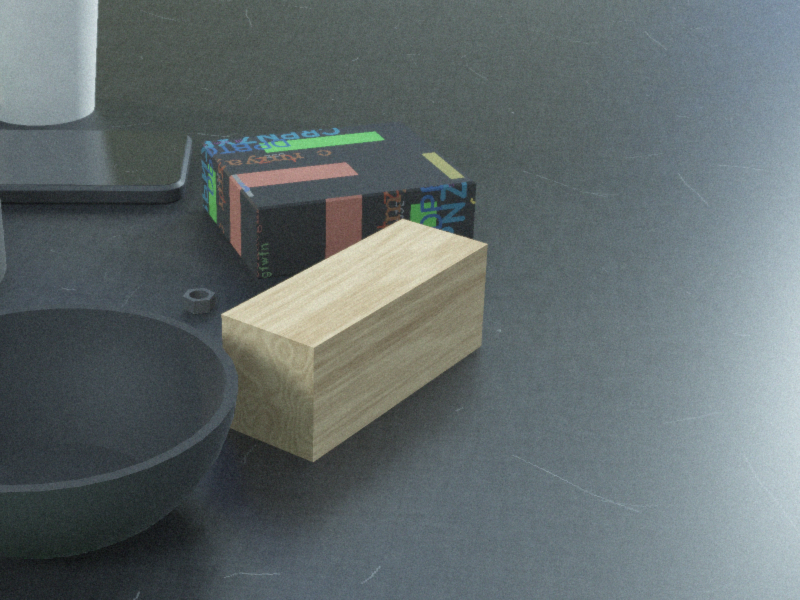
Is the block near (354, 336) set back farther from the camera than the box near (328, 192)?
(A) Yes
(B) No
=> (B) No
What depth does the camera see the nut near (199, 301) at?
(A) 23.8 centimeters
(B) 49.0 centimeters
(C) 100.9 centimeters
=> (B) 49.0 centimeters
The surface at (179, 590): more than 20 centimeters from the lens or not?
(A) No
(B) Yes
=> (B) Yes
